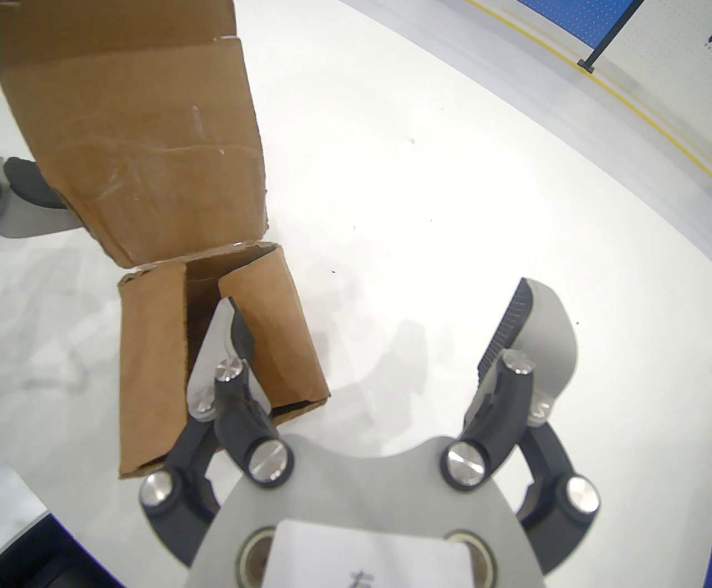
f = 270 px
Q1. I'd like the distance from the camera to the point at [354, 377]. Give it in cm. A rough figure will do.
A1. 19 centimetres.

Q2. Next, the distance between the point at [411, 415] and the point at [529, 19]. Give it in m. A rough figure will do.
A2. 3.29 metres.

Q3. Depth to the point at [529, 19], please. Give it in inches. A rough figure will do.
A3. 83 inches.

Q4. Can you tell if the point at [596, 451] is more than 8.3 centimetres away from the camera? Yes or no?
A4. Yes.

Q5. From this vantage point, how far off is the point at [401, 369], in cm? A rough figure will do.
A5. 20 centimetres.

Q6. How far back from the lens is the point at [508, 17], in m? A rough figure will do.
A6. 2.13 metres.

